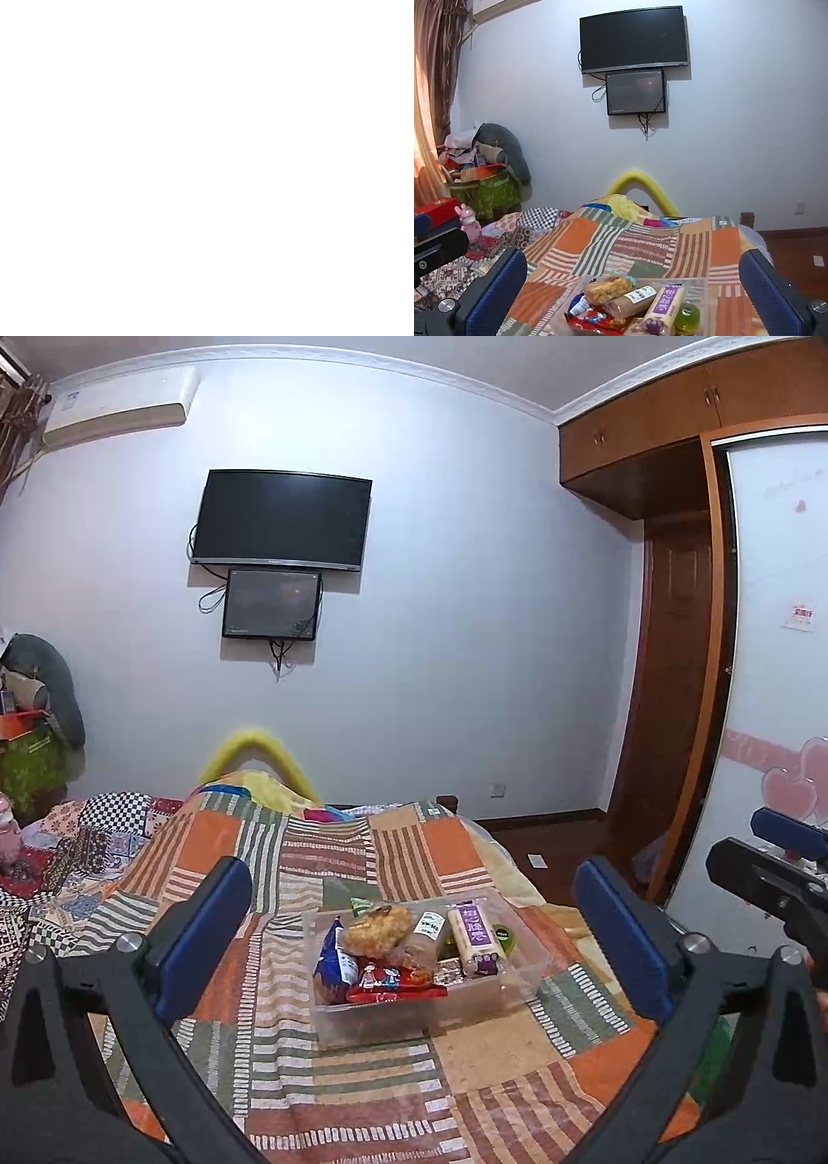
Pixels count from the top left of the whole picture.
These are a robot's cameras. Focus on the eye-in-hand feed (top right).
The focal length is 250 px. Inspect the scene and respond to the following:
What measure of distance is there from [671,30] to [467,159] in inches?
68.78

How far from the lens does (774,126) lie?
59.70 inches

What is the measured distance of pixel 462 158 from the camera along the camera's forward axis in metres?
1.727

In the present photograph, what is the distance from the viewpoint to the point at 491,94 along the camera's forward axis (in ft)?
6.396

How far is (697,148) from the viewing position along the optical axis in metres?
1.678

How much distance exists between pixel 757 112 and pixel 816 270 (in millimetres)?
1140

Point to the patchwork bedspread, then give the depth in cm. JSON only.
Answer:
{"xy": [639, 246], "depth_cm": 80.4}

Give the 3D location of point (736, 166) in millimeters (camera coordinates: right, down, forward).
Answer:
(800, -20, 1640)

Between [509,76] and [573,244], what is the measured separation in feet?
5.368

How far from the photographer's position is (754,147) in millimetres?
1581

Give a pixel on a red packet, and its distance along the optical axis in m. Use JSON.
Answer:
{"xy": [594, 319], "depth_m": 0.344}

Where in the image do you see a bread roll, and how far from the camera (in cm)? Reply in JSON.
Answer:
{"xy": [608, 287], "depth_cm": 38.7}

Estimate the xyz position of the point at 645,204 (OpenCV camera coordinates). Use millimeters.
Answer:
(179, 264, 1832)

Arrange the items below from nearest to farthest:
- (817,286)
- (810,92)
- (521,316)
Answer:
(521,316), (817,286), (810,92)

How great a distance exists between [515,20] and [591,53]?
85.6 cm

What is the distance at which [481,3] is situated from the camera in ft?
5.445

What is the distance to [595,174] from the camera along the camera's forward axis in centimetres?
188.5

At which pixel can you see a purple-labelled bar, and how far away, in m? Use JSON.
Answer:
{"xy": [664, 304], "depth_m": 0.350}

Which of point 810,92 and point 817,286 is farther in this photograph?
point 810,92

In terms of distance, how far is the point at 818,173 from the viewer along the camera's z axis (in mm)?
1488

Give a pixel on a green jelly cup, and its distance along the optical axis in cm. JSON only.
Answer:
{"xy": [688, 315], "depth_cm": 34.1}

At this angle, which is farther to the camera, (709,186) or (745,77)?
(709,186)
